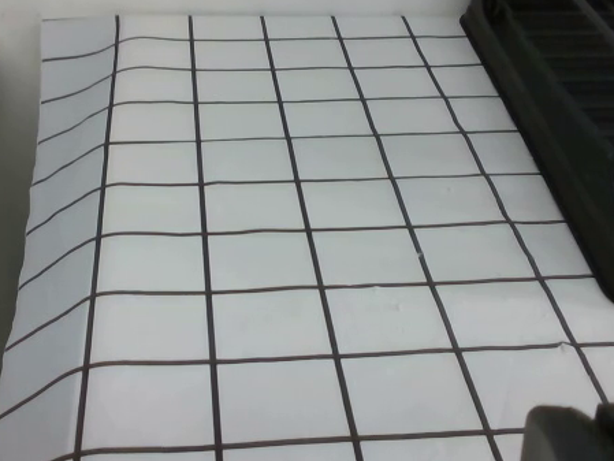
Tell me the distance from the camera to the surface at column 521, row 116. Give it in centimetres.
49.2
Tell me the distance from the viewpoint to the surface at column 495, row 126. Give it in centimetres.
49.9
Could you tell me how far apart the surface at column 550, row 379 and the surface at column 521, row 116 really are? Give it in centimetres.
19.7
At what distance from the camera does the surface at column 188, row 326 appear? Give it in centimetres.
35.2
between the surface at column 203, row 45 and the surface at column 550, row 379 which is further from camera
surface at column 203, row 45
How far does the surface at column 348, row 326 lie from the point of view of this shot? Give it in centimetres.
35.9
